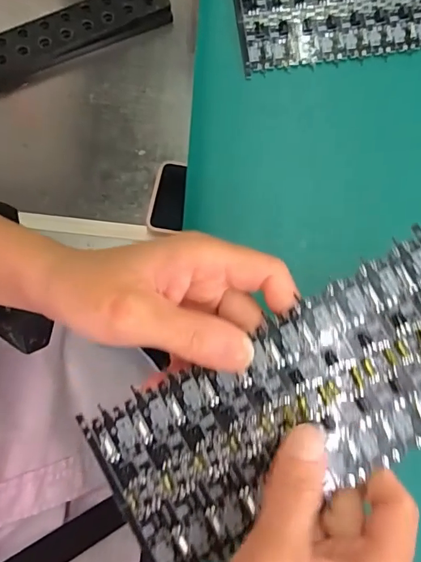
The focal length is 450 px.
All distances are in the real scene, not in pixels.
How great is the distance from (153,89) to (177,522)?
467 millimetres

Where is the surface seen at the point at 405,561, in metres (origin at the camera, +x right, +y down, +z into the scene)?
(0.067, 0.095, 0.147)

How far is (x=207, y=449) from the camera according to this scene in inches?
7.32

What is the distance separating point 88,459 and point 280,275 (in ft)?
0.858

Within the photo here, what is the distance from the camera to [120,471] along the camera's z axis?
0.189m

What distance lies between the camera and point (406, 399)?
0.175m

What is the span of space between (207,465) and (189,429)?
0.053ft

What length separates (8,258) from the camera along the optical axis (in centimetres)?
22.6

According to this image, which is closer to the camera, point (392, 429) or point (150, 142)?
point (392, 429)

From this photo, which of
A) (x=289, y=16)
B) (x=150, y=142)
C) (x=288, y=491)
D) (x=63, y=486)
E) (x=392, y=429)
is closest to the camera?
(x=288, y=491)

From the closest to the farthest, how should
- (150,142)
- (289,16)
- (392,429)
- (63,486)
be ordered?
(392,429) → (289,16) → (63,486) → (150,142)

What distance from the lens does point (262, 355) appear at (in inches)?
7.30

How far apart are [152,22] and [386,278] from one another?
1.583 ft

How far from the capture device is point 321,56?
28.2 cm

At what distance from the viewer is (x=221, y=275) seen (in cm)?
18.6

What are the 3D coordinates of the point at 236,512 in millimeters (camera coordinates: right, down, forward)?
(12, 94, 182)

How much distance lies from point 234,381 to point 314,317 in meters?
0.042

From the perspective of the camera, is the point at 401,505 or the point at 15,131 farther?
the point at 15,131

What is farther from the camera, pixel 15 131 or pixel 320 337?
pixel 15 131

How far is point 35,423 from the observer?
0.351 meters

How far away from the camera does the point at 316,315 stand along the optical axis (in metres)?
0.183

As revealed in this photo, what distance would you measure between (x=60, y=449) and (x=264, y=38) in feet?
1.074

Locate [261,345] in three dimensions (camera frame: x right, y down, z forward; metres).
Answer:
(0.022, 0.027, 0.186)
